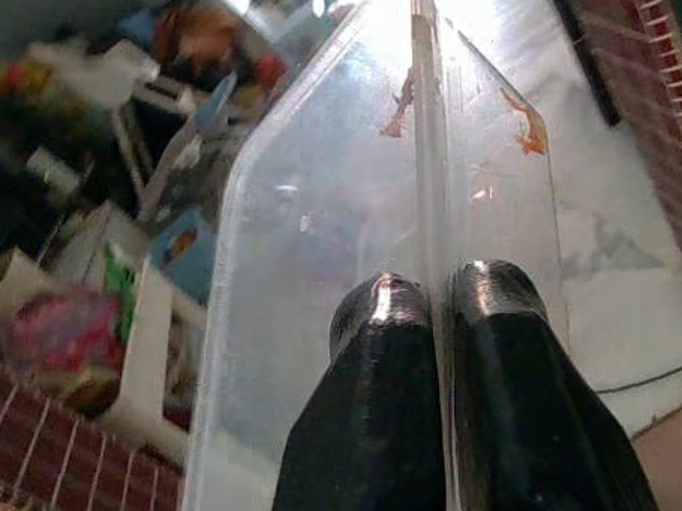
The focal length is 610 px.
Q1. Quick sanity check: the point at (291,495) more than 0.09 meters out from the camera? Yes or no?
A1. no

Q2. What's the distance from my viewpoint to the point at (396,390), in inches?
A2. approx. 2.6 inches

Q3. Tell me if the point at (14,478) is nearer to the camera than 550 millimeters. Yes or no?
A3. no

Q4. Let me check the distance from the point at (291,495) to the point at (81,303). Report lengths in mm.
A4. approx. 1083 millimeters

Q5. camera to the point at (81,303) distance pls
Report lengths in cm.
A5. approx. 105.6 centimeters

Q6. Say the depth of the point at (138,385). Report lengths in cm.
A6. approx. 96.4 centimeters

